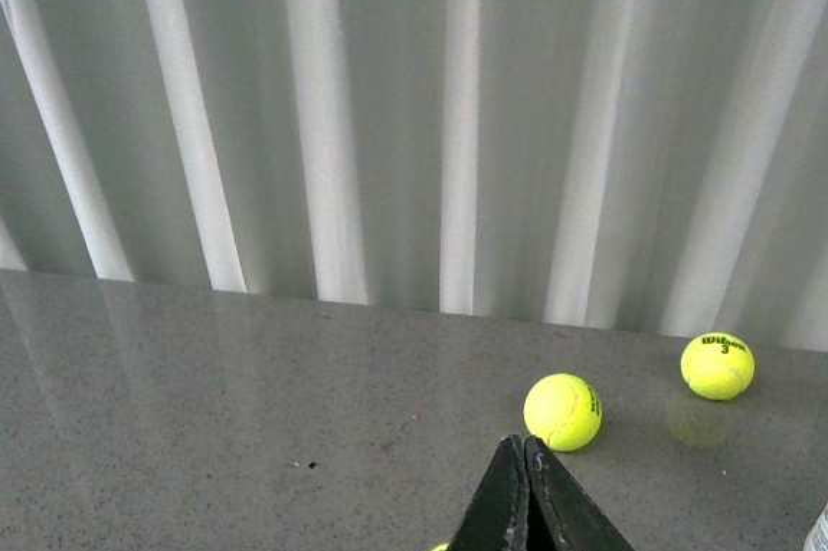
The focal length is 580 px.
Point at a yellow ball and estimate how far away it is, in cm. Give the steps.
Location: (717, 363)
Edges: (717, 333), (717, 399)
Size in the image = 399 - 333 = 66 px
Actual size ≈ 6.6 cm
Depth = focal length × actual size / size in the image = 580 × 6.6 / 66 = 58.0 cm
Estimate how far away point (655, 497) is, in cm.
46.9
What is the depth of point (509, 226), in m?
0.65
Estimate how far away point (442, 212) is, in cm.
65.2
